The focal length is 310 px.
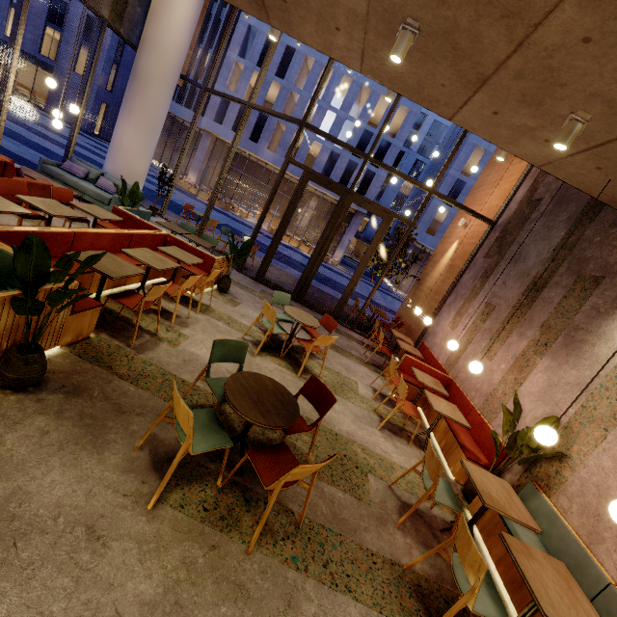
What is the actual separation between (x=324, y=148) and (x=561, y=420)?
31.7 m

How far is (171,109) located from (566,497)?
133 ft

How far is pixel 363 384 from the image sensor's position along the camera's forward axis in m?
6.32

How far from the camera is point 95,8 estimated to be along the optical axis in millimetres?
7992

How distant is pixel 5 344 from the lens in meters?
2.64

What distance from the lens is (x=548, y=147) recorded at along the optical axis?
13.2 feet

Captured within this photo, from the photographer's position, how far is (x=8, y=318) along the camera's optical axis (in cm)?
255

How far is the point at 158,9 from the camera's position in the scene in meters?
8.56

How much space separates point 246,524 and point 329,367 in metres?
3.86

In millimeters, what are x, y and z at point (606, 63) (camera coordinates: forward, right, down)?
(2555, 2471, -2032)

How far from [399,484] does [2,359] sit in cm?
437

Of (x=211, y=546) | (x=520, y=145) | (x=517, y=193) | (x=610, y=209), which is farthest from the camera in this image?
(x=517, y=193)

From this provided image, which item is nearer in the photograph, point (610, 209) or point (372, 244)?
point (610, 209)

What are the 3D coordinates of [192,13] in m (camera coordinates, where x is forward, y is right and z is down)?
(8.90, -3.35, -8.52)

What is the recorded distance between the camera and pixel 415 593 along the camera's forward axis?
269cm

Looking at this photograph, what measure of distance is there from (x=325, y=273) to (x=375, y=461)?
18700 mm

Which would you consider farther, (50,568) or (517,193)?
(517,193)

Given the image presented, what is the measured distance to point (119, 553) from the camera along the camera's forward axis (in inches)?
77.8

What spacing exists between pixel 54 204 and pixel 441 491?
22.3 feet

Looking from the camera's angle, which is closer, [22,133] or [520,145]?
[520,145]

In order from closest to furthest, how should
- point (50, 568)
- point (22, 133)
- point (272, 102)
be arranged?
point (50, 568)
point (22, 133)
point (272, 102)

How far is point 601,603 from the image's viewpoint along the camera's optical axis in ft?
9.04

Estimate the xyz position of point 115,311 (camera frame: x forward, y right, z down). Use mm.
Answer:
(4430, -2775, 48)
